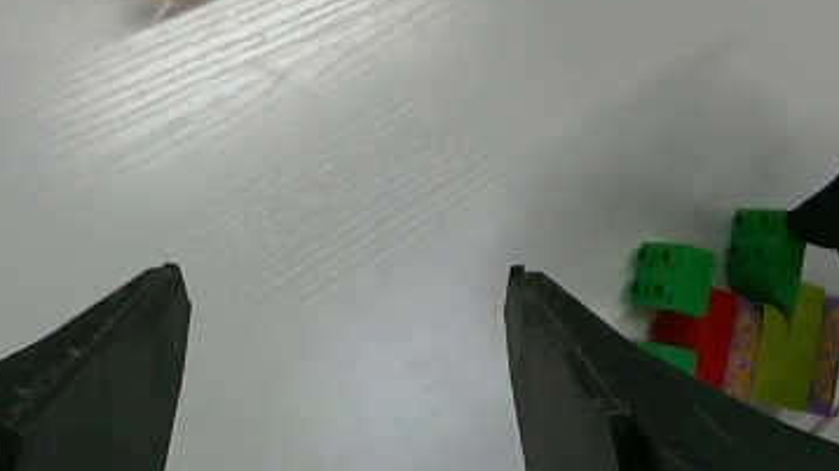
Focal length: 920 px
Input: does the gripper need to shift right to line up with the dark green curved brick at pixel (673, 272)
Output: yes
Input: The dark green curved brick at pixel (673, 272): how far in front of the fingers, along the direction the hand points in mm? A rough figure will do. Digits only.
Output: 157
